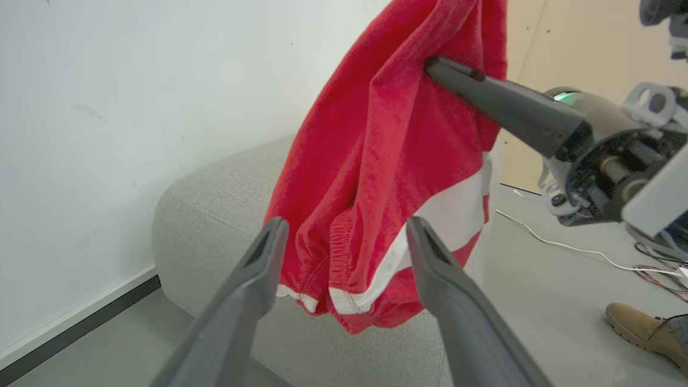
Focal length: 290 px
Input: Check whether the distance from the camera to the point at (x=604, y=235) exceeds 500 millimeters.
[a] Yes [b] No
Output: a
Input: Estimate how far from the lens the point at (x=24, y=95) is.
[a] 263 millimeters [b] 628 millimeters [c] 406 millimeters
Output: c
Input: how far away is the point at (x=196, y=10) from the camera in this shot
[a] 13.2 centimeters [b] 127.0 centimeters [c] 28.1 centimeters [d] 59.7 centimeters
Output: d
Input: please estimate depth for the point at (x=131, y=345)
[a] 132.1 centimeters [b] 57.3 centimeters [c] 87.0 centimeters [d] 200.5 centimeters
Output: b
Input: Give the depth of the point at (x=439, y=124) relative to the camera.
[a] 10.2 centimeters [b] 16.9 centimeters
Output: b
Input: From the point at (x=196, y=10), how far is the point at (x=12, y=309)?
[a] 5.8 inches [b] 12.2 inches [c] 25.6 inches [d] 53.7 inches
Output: c
